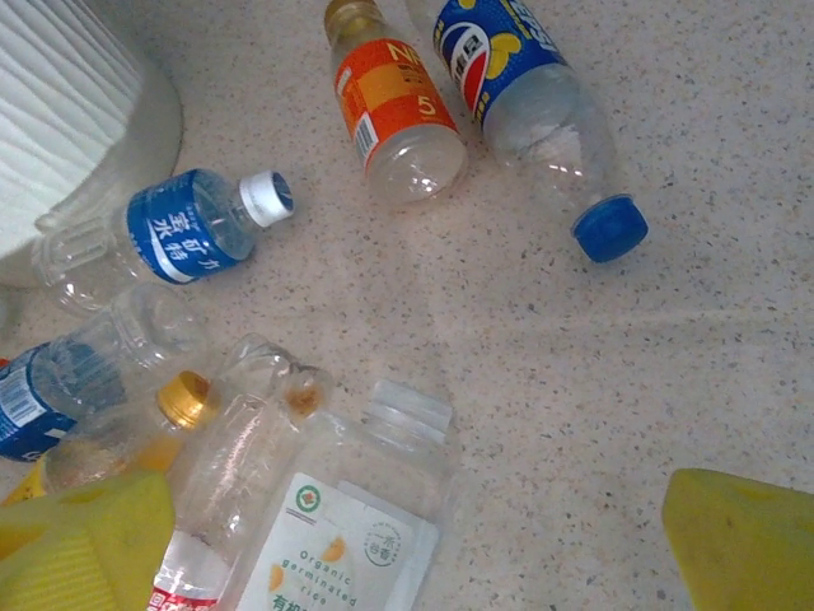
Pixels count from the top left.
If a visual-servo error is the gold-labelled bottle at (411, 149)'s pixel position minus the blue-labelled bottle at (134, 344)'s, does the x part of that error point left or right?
right
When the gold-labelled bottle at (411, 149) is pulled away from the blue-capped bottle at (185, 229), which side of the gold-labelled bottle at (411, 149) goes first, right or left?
right
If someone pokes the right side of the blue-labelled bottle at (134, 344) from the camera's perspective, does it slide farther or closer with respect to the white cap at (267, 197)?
farther
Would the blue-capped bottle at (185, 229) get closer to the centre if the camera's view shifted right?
no
